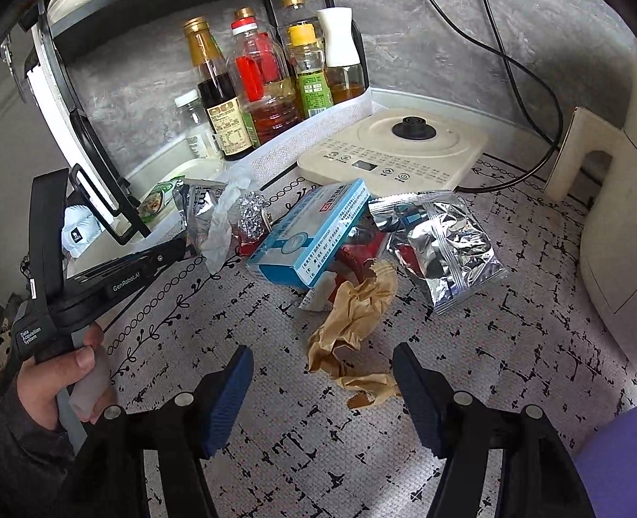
the surface at x=459, y=403 or the surface at x=136, y=289 farther away = surface at x=136, y=289
depth difference (the surface at x=174, y=122 farther than the surface at x=252, y=454) (mm) = 251
sensor-to-surface at x=223, y=404 distance (mm) = 71
estimated depth of the surface at x=293, y=66 (mm) = 308
Distance (the surface at x=459, y=403, the surface at x=136, y=289) (mm) = 181
depth to the surface at x=302, y=109 (mm) = 357
